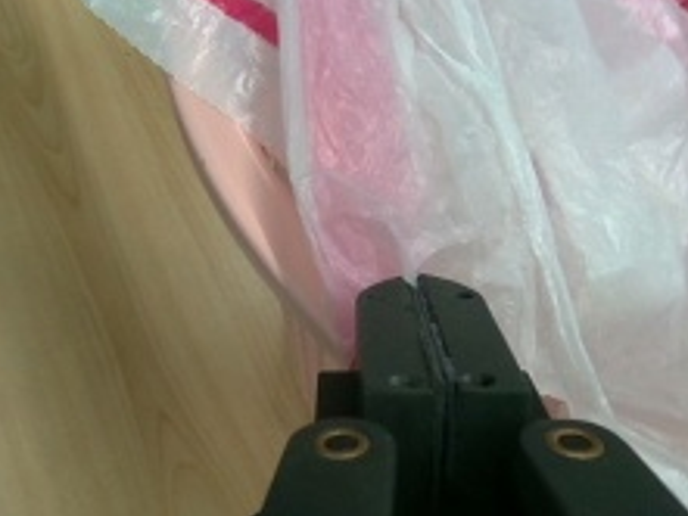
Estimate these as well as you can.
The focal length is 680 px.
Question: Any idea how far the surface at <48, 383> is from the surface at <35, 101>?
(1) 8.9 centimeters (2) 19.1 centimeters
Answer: (2)

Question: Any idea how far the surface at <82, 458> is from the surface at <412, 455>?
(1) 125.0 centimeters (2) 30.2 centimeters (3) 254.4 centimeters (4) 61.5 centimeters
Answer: (2)

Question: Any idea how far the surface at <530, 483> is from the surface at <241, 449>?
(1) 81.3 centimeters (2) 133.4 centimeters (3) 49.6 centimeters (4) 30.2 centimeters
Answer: (4)

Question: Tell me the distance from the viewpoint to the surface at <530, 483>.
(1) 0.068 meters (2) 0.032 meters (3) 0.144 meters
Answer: (1)

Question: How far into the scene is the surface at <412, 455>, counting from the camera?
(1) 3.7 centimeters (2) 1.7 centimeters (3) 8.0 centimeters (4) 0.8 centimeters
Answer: (3)

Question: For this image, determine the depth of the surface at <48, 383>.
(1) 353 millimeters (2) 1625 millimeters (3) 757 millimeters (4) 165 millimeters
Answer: (1)

